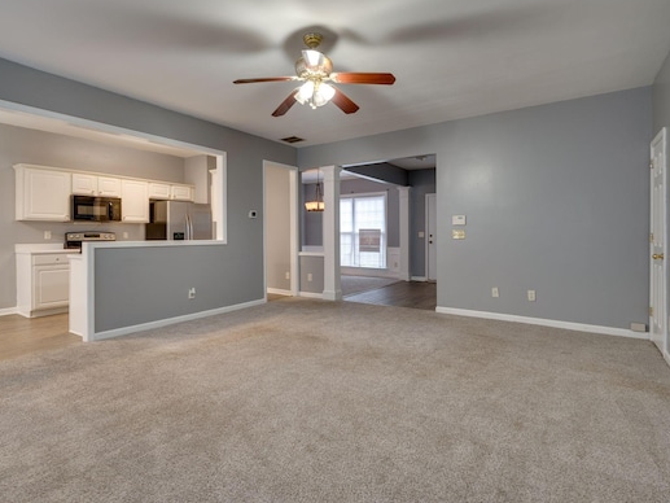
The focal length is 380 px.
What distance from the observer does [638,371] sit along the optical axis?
321 cm

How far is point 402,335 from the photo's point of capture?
4.20 metres

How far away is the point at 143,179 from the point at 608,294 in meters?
6.92

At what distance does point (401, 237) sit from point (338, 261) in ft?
10.3

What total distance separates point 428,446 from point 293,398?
36.3 inches

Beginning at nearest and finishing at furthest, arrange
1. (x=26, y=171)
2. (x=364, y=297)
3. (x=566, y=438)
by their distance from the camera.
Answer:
(x=566, y=438), (x=26, y=171), (x=364, y=297)

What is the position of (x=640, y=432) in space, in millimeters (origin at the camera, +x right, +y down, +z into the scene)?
(1668, 988, 2236)

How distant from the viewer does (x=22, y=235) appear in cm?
530

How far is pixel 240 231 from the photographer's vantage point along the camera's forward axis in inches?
219

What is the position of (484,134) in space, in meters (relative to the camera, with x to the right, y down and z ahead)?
(1.91, -1.52, 5.04)

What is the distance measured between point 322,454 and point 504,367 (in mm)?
1945

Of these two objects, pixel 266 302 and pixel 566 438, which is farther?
pixel 266 302

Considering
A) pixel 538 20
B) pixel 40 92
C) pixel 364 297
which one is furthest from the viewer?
pixel 364 297

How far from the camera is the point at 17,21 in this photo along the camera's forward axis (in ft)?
8.48

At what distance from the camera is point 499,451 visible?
1995mm

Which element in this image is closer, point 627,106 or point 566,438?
point 566,438

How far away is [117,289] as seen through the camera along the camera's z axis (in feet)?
13.4

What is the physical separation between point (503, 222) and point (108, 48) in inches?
182

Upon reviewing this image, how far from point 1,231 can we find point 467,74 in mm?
6270

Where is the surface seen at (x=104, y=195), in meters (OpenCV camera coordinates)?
(-3.70, -0.90, 5.88)

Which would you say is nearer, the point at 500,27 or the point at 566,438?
the point at 566,438

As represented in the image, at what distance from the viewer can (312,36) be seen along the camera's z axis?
285 cm

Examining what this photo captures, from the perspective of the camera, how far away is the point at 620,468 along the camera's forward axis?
1887mm
